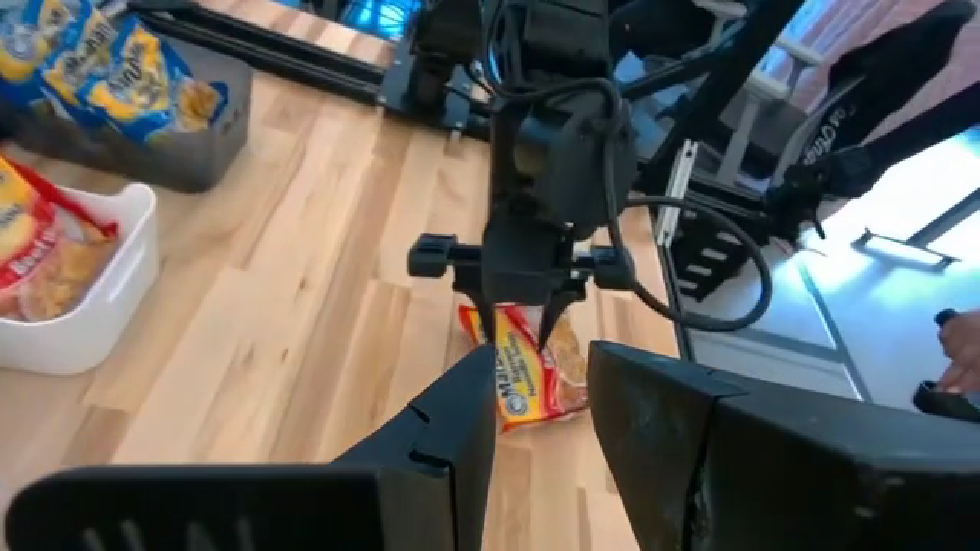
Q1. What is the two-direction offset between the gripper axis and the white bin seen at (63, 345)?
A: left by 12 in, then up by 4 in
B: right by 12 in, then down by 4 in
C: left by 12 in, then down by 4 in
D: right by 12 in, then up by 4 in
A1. C

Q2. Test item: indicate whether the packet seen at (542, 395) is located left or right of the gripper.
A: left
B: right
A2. B

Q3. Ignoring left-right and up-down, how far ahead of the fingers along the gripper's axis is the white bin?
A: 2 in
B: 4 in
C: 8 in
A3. C

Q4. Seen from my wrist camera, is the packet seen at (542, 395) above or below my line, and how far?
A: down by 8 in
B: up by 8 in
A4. A

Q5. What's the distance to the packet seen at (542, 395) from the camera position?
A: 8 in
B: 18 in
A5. B

